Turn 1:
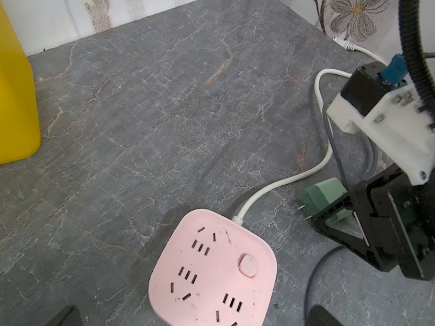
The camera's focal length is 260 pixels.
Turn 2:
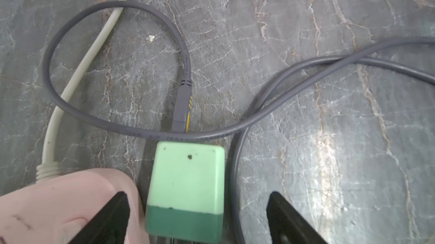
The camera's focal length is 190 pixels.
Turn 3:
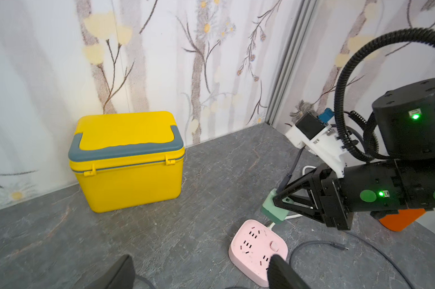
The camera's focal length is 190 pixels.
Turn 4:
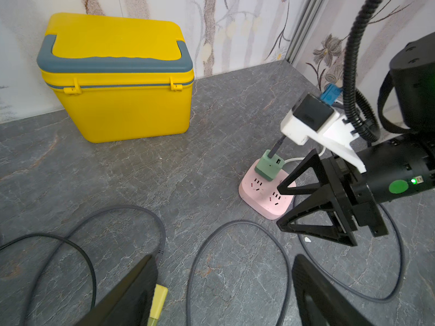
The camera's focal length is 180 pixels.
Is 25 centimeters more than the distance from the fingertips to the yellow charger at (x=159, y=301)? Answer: Yes
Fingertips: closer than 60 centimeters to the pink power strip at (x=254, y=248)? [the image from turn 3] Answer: Yes
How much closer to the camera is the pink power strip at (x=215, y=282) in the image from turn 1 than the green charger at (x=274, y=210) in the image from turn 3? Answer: 11 centimeters
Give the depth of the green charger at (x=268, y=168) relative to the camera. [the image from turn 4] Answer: About 33 centimeters
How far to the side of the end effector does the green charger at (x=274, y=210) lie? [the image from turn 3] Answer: Right 13 centimeters
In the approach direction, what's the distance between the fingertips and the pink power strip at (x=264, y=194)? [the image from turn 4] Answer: About 22 centimeters
